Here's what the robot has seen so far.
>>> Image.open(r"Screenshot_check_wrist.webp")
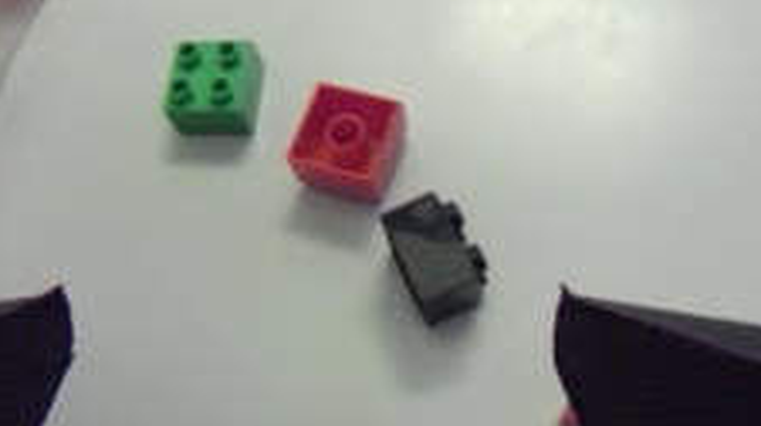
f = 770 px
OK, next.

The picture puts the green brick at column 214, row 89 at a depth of 283 millimeters.
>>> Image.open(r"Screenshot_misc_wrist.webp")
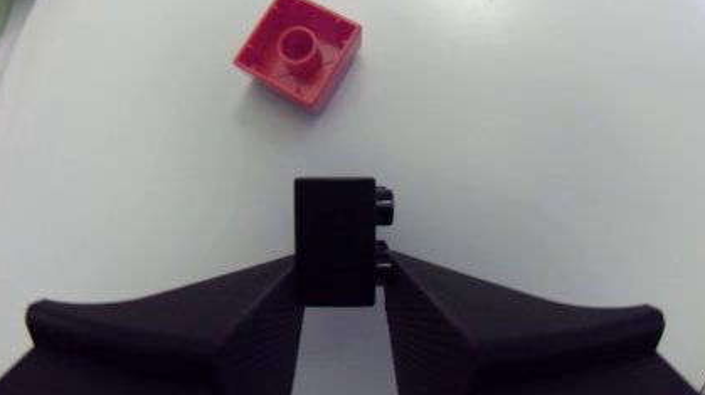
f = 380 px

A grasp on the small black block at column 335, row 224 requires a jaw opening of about 20 millimeters.
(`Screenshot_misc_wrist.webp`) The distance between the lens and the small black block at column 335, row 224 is 95 millimeters.
